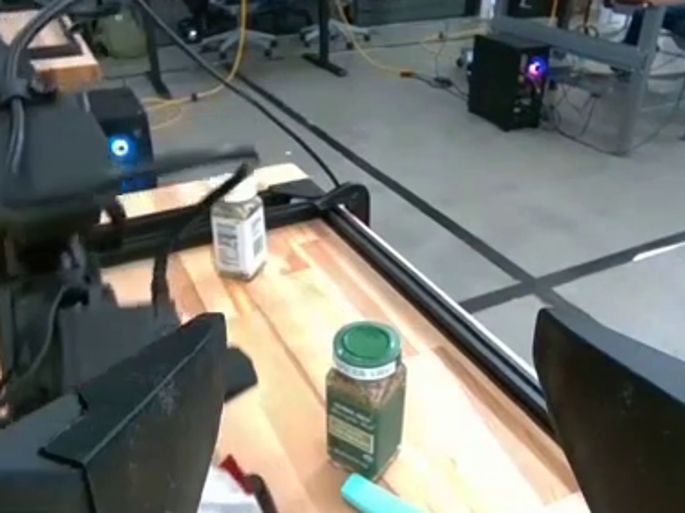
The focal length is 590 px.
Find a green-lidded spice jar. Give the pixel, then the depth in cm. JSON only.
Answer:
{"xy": [364, 397], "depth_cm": 38.1}

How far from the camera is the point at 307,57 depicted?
16.560 ft

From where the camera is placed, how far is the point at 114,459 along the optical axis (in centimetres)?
6.6

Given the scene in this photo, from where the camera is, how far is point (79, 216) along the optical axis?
262 millimetres

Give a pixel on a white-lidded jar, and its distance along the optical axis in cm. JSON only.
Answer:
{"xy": [238, 238], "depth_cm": 61.1}

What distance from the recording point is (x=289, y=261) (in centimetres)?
67.3

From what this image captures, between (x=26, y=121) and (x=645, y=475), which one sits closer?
(x=645, y=475)

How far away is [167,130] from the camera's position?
3481 mm

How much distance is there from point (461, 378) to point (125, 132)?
211.6 cm

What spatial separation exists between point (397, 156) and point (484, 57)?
35.65 inches

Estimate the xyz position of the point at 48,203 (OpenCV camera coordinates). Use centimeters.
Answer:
(-12.2, -2.2, 24.4)

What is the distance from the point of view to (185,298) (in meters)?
0.61

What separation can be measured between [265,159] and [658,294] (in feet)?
6.36

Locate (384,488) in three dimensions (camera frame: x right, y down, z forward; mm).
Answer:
(29, 161, 417)

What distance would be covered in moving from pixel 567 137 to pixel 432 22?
278.5 cm

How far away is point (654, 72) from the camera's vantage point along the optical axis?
3.44 meters

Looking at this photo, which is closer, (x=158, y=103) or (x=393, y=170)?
(x=393, y=170)

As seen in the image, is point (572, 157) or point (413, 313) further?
point (572, 157)

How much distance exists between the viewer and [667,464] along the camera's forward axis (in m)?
0.08
